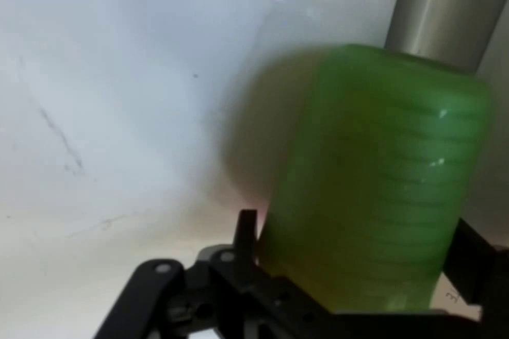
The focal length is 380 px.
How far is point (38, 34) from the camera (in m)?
0.118
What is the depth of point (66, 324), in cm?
20.2
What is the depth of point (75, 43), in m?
0.122
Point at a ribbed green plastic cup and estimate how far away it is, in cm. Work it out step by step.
Location: (367, 200)
Opposite edges: (290, 155), (459, 212)
Apparent size = √((459 − 290)² + (212 − 155)²) = 178 px
Physical size ≈ 6.2 cm
Distance = focal length × physical size ÷ apparent size = 380 × 6.2 ÷ 178 = 13.2 cm
